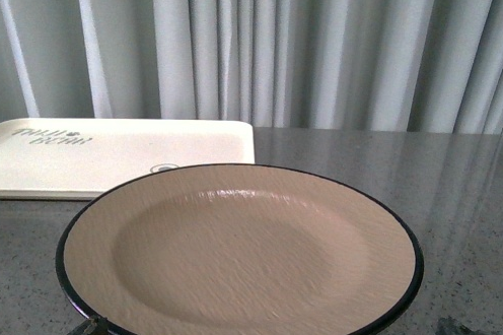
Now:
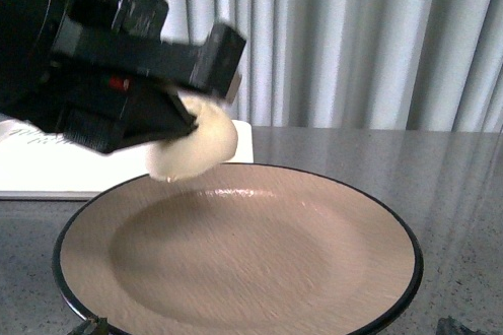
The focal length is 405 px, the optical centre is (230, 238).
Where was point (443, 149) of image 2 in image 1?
[444, 151]
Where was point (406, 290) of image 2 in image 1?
[406, 291]
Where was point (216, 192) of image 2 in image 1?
[218, 192]
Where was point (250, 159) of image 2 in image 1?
[252, 160]
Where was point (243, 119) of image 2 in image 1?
[244, 120]
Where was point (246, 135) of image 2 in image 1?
[248, 136]
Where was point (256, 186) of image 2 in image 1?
[257, 186]
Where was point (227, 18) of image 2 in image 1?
[229, 19]
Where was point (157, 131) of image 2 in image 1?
moved
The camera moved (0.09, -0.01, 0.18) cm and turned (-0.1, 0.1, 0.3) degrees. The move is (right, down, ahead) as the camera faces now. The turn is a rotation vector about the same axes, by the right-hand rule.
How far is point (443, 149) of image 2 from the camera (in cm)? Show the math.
In image 1: (444, 151)
Lens distortion: small
With the camera's turn undone = (444, 151) rotated by (0.1, -0.1, -0.3) degrees = (443, 149)
Parallax in x = 443 - 443 = 0 px, too small to triangulate
Depth ≈ 56.0 cm
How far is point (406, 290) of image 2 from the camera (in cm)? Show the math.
In image 1: (406, 291)
Lens distortion: small
With the camera's turn undone = (406, 291) rotated by (0.1, -0.1, -0.3) degrees = (405, 289)
Parallax in x = 405 - 406 = -1 px, too small to triangulate
Depth ≈ 20.6 cm
